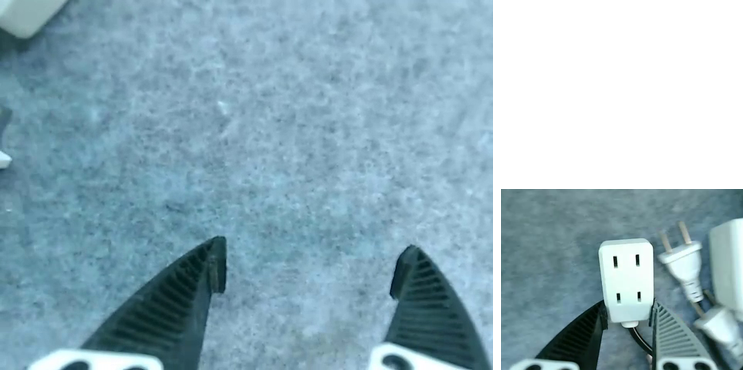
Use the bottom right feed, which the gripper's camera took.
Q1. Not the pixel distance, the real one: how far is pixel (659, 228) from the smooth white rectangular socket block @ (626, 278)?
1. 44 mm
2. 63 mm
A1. 1

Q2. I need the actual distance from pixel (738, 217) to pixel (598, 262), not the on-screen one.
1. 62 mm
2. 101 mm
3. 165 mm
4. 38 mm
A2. 2

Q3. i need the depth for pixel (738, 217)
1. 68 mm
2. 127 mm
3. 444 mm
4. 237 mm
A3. 2

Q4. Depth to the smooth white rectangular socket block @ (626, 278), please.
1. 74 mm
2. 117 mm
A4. 2

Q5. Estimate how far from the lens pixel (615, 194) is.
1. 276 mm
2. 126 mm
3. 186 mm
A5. 2

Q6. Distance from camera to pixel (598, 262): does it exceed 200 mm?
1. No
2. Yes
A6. 1

